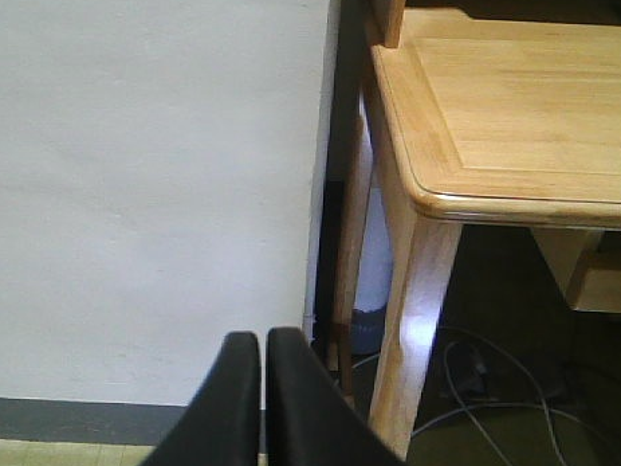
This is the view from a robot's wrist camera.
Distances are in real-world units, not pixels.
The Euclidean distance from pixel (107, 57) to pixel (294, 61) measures 21.2 cm.
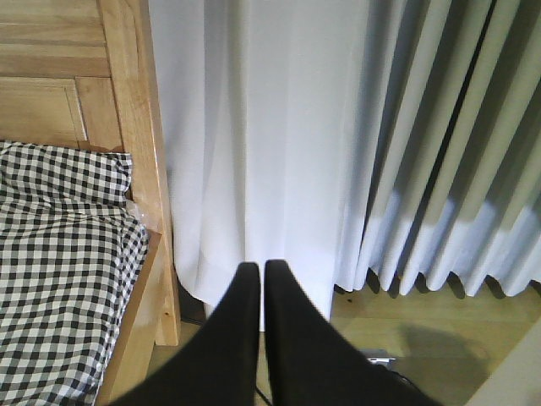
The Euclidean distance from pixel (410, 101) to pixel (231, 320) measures 96.5 cm.
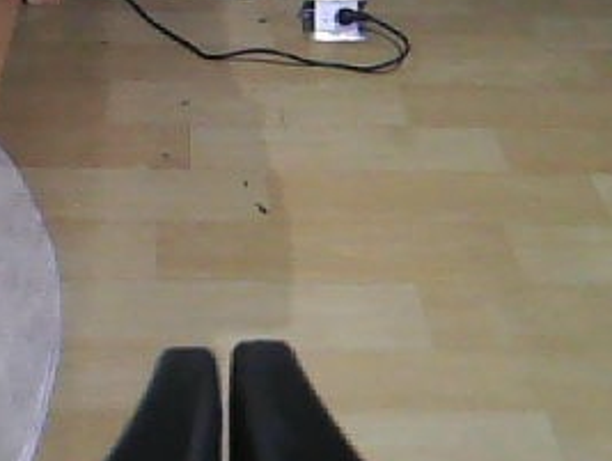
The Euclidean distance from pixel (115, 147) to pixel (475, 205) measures 55.4 cm.
